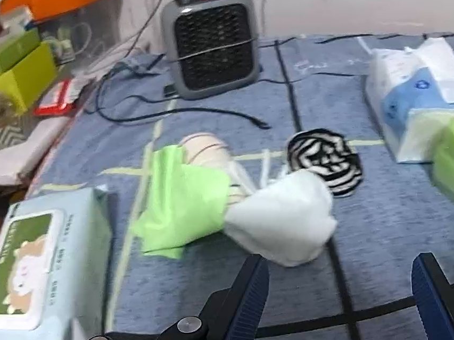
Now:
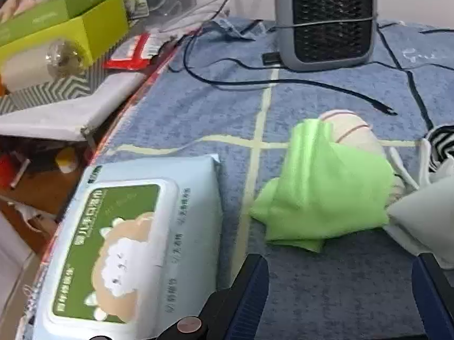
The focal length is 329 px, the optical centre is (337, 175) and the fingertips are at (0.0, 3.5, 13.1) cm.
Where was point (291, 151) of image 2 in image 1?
[154, 175]
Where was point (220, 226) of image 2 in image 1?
[107, 243]
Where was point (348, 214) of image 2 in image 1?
[193, 223]
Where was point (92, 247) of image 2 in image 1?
[8, 264]
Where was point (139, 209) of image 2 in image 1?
[38, 232]
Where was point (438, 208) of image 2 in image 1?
[266, 211]
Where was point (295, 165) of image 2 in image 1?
[156, 186]
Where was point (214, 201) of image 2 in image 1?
[92, 223]
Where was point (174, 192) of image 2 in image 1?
[62, 217]
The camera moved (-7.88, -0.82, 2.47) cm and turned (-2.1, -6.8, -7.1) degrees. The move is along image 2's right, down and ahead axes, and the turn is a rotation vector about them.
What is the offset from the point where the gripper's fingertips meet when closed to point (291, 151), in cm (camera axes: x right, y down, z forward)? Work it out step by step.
Same point in image 1: (154, 175)
Lens distortion: too large to triangulate
Estimated depth ≈ 20.4 cm
Right of the camera = (x − centre x) × depth / focal length = (291 − 337) × 20.4 / 329 = -2.9 cm
Down from the camera = (y − centre y) × depth / focal length = (151 − 175) × 20.4 / 329 = -1.5 cm
Offset = (right, down, depth) − fingertips = (-2.9, -1.5, 20.4) − (0.0, 3.5, 13.1) = (-2.9, -5.0, 7.3) cm
Between the fingers? no
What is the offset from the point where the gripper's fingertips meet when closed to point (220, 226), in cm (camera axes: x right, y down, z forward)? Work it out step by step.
Same point in image 1: (107, 243)
Lens distortion: too large to triangulate
Estimated depth ≈ 19.0 cm
Right of the camera ≈ -7.2 cm
Down from the camera ≈ 3.1 cm
Offset = (right, down, depth) − fingertips = (-7.2, 3.1, 19.0) − (0.0, 3.5, 13.1) = (-7.2, -0.4, 5.9) cm
Between the fingers? no
